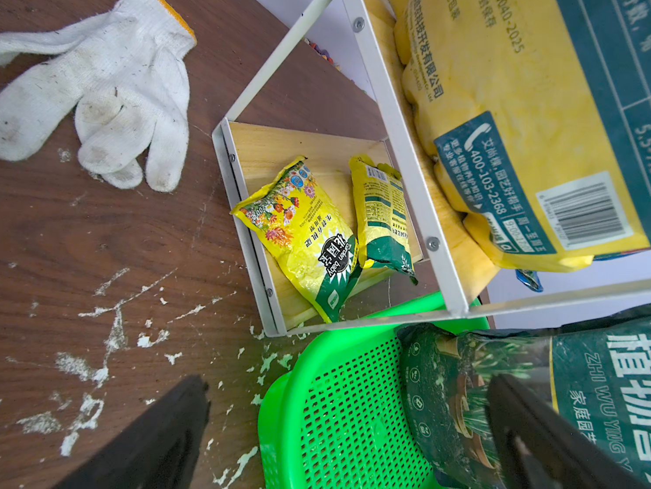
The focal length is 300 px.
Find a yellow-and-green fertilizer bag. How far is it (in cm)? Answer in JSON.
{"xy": [291, 214], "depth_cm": 27.6}
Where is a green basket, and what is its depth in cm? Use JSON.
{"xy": [335, 437], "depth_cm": 30.2}
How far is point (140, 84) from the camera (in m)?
0.252
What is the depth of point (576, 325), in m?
0.298
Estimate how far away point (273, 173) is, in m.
0.312
